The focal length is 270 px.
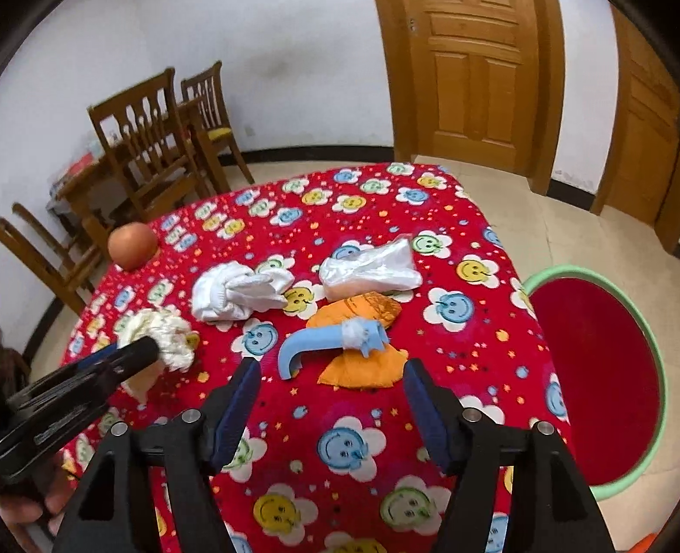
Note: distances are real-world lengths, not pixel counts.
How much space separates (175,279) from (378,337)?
24.2 centimetres

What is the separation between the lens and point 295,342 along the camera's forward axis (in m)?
0.153

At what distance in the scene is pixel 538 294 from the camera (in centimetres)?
22.3

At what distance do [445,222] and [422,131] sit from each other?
1607 mm

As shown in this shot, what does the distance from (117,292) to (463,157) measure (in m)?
1.851

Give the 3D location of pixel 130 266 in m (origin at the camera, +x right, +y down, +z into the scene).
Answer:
(-0.294, -0.019, 0.291)

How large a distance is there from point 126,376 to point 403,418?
6.57 inches

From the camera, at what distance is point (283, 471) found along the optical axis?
0.123 meters

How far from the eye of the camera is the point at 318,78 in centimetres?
130.5

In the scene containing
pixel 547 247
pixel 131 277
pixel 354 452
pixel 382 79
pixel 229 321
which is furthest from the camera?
pixel 382 79

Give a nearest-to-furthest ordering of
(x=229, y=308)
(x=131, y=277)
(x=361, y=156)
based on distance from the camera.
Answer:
(x=229, y=308) → (x=131, y=277) → (x=361, y=156)

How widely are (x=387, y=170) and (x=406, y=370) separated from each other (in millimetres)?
305

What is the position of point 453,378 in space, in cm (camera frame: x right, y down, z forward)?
(7.1, 6.2, 14.7)

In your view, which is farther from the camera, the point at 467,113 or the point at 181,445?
the point at 467,113

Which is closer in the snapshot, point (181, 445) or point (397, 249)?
point (181, 445)

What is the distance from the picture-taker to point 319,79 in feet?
4.294

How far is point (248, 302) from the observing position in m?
0.177

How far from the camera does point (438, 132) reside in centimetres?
146.3

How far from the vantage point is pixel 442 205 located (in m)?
0.274

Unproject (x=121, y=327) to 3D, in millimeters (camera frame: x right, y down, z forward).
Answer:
(-250, 54, 225)

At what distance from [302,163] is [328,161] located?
0.198 meters

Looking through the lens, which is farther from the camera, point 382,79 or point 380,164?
point 382,79

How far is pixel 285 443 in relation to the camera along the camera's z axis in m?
0.135
